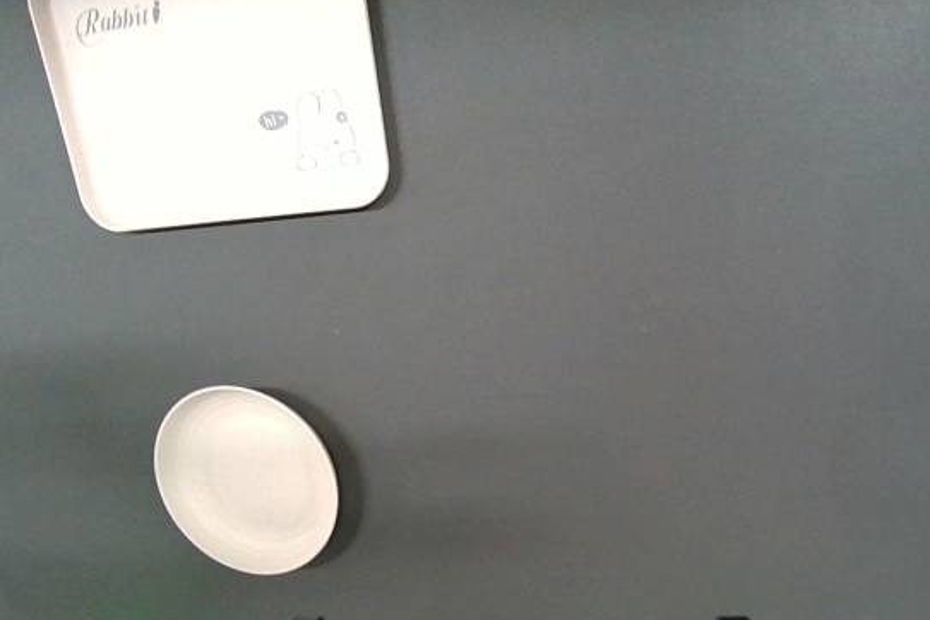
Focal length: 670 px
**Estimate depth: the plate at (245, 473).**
66.5 centimeters

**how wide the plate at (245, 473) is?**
19.7 centimeters

